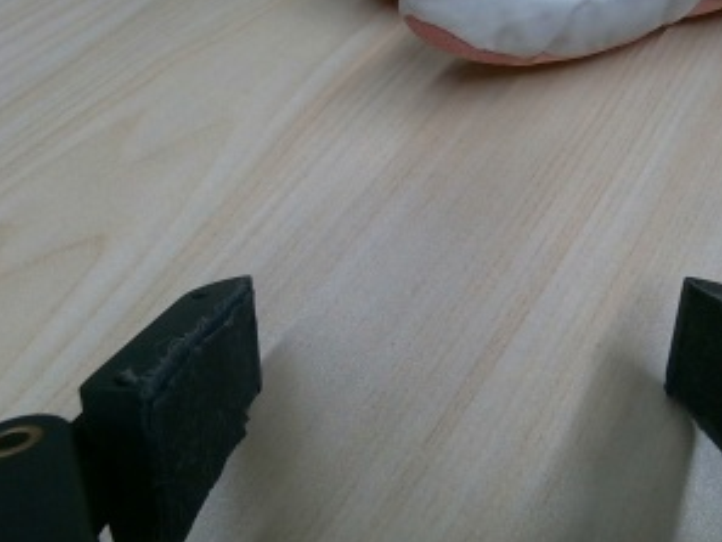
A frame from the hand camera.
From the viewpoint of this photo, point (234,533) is 0.094 meters away.
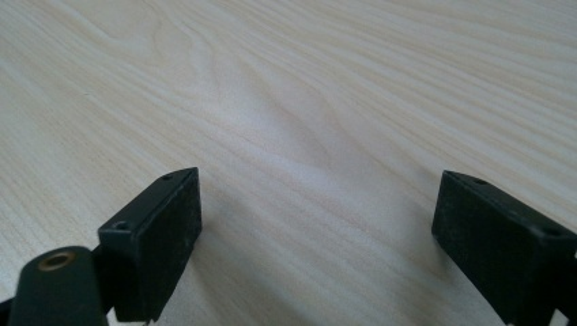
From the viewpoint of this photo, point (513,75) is 0.138 meters away.
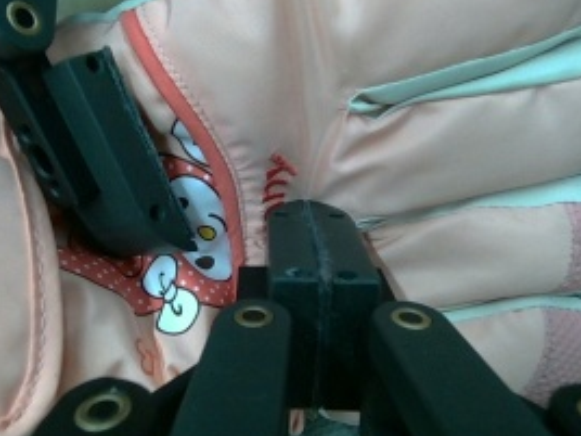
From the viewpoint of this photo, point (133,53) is 0.104 meters away.
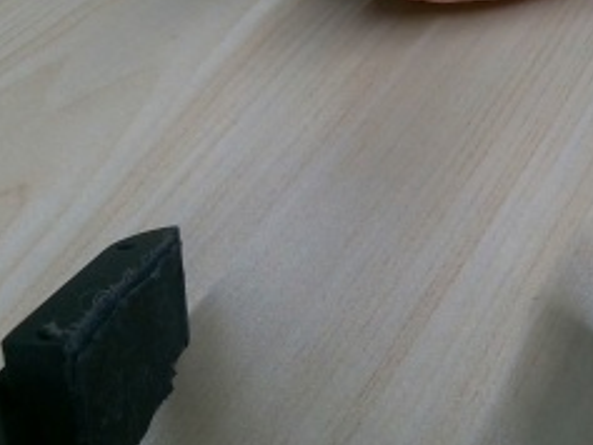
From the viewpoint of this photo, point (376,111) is 0.128 meters away.
